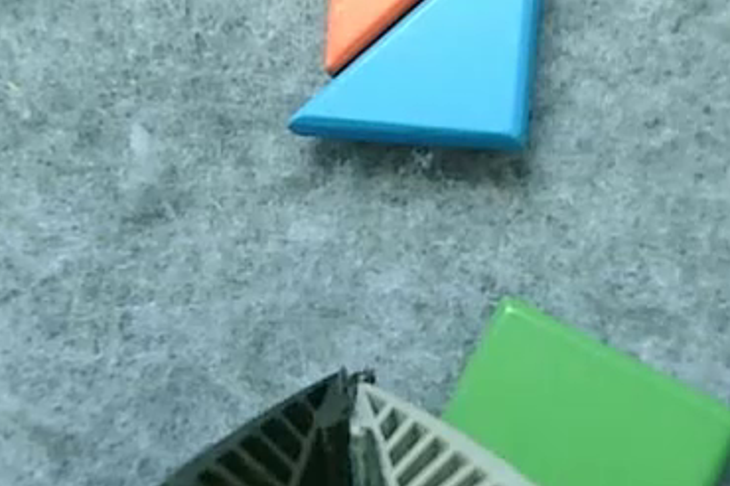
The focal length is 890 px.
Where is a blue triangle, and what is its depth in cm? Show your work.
Position in the image: (446, 80)
Endpoints: (413, 11), (526, 141)
Span in the image = √((526 − 413)² + (141 − 11)²) = 172 px
Actual span ≈ 2.5 cm
Distance = focal length × actual span ÷ span in the image = 890 × 2.5 ÷ 172 = 12.9 cm
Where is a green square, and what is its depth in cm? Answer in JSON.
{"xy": [626, 445], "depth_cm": 11.8}
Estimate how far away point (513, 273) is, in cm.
13.1
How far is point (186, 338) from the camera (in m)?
0.139
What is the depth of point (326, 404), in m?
0.121
